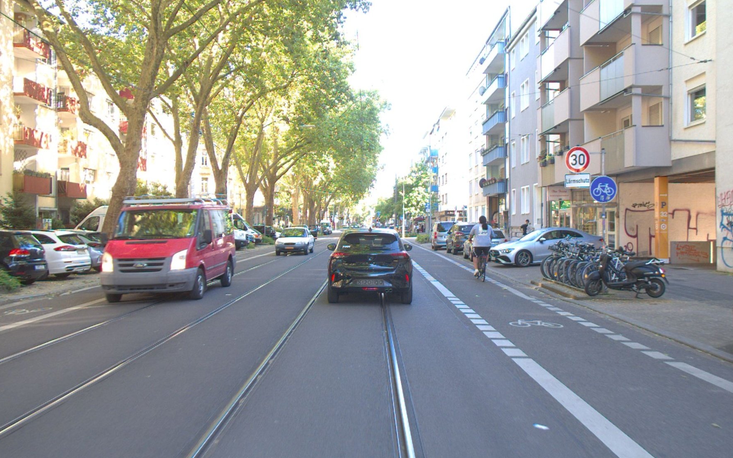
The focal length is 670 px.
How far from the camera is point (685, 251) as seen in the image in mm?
25212

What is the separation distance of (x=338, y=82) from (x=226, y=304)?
100 feet

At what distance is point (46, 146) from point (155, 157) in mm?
24756

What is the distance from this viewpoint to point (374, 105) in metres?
69.6

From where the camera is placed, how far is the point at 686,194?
29.1m

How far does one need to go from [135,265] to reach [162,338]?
4956 millimetres

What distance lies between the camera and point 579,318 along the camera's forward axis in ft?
38.9

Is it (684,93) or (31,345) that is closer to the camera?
(31,345)

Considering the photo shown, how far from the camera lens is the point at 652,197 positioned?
29.1 meters

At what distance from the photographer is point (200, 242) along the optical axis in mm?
14288

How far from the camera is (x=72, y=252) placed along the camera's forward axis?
797 inches

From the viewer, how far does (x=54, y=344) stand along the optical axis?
883 cm

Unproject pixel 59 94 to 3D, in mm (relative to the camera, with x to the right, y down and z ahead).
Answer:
(-20933, -8718, 45833)

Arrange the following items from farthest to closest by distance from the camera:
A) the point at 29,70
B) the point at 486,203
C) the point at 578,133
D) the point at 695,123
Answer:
the point at 486,203 > the point at 29,70 > the point at 578,133 > the point at 695,123

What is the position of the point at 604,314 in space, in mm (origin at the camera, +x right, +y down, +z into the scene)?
(4524, 1560, 12609)

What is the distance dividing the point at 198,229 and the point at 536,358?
9491 millimetres

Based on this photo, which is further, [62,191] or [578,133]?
[62,191]

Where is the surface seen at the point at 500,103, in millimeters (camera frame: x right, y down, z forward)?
(12090, -10806, 60050)

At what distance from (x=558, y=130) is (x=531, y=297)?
22689mm

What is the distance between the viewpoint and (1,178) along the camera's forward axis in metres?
38.6

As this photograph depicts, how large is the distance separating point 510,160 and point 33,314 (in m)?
42.3

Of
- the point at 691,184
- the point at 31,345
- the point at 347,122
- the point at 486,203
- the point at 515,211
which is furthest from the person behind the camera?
the point at 347,122
